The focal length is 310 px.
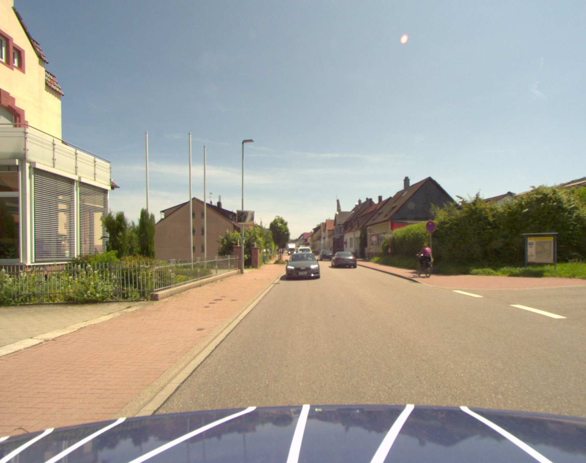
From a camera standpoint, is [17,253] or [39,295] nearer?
[39,295]

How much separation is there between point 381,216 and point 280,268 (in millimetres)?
19012

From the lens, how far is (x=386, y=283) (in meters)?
14.2

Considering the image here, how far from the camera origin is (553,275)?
1208 cm

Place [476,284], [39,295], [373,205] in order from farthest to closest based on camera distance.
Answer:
[373,205], [476,284], [39,295]

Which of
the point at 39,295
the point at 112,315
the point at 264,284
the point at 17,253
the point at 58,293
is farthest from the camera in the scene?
the point at 264,284

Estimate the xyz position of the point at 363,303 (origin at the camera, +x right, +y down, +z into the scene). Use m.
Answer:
(2.11, 2.13, 8.82)

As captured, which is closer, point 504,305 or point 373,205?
point 504,305

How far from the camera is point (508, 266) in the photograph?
1487 centimetres

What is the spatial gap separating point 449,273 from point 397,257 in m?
9.48

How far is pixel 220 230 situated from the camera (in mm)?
51476

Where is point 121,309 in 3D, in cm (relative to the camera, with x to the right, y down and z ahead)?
(-461, 214, 843)

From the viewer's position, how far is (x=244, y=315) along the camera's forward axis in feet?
26.0

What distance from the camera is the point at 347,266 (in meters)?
23.7

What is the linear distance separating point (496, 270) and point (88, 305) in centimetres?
1634

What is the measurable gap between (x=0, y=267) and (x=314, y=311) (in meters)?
10.3

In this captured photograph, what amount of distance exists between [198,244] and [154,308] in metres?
44.4

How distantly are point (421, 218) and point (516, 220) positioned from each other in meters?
20.2

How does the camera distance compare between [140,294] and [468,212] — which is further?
[468,212]

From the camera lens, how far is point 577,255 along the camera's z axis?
14247 millimetres

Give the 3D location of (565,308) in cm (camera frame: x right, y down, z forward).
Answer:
(689, 192, 729)

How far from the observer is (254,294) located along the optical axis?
11132 mm

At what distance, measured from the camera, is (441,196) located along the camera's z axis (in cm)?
3460
